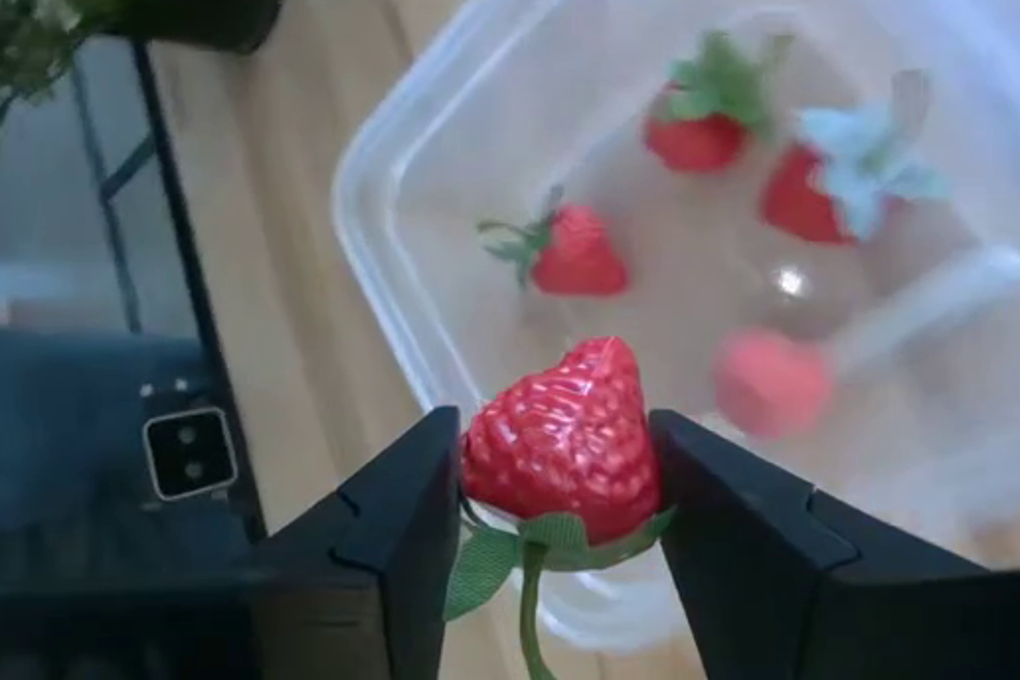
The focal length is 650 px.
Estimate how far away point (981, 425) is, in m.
0.177
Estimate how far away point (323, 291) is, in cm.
32.2
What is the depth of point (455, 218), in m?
0.265
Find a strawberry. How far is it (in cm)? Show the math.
Pixel: (712, 111)
Edges: (698, 173), (727, 36)
Size in the image = √((727 − 698)² + (173 − 36)²) = 140 px
Physical size ≈ 3.9 cm
Distance = focal length × physical size ÷ size in the image = 650 × 3.9 ÷ 140 = 18.1 cm
